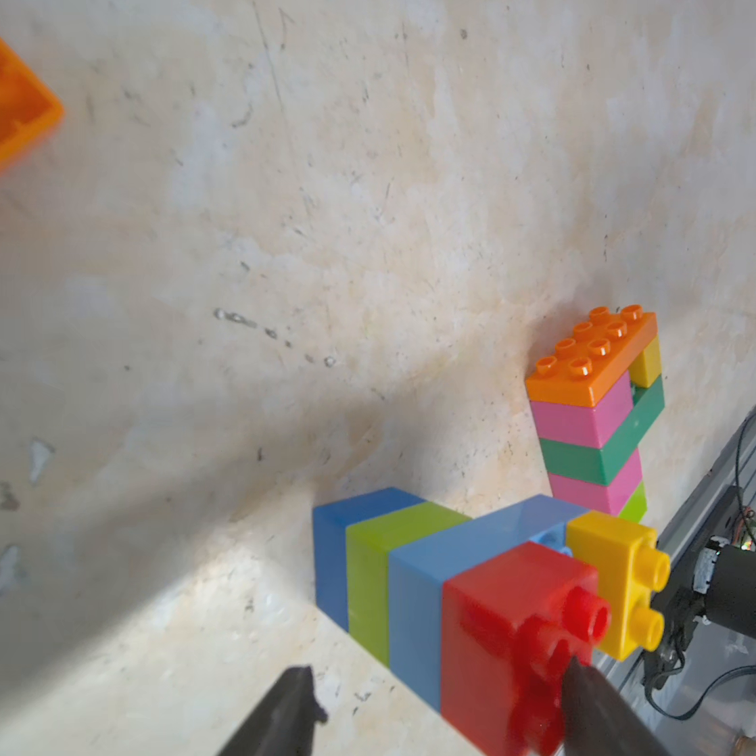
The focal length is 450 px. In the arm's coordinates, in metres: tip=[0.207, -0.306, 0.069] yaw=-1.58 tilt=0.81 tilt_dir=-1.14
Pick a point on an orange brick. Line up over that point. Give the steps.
Orange brick: at (575, 377)
Spot straight below the gripper: (300, 583)
Error right in the image ≈ 0.108 m
Error up in the image ≈ 0.054 m
Image right, in the arm's axes = (cos(yaw), sin(yaw)) = (cos(-1.58), sin(-1.58)) = (-0.009, -1.000)
Image up, in the arm's axes = (-sin(yaw), cos(yaw)) = (1.000, -0.009)
Move = error right × image right + error up × image up = 0.108 × (-0.009, -1.000) + 0.054 × (1.000, -0.009) = (0.053, -0.108) m
Goal = tip + move = (0.207, -0.306) + (0.053, -0.108) = (0.260, -0.414) m
Distance to move = √(0.053² + (-0.108)²) = 0.120 m
Lined up to begin with (within 0.02 m)? 0.120 ≥ 0.02, so no
